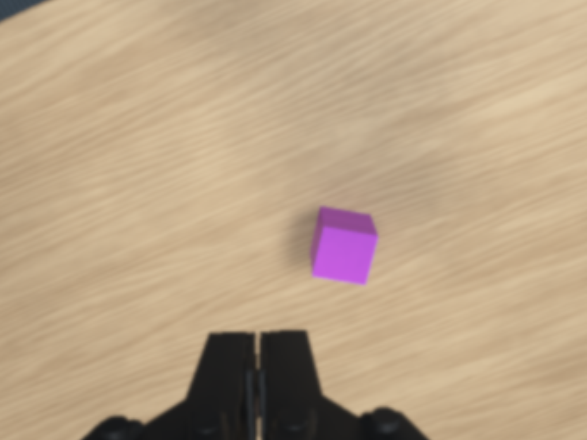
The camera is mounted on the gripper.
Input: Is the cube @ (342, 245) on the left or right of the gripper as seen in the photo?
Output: right
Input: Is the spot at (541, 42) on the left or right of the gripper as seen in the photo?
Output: right
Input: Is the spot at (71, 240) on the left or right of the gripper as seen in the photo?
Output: left
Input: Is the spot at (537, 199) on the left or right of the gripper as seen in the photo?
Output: right
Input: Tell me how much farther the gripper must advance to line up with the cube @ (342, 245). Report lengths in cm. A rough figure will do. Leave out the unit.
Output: 26
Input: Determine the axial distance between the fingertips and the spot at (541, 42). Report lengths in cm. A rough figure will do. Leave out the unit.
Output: 29
